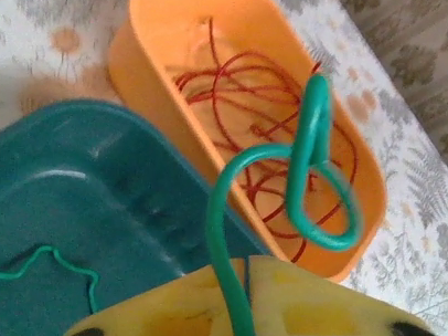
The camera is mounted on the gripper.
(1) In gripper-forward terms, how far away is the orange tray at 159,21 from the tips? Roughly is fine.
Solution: About 27 cm, forward only.
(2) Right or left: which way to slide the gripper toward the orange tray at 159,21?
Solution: From what I can see, left.
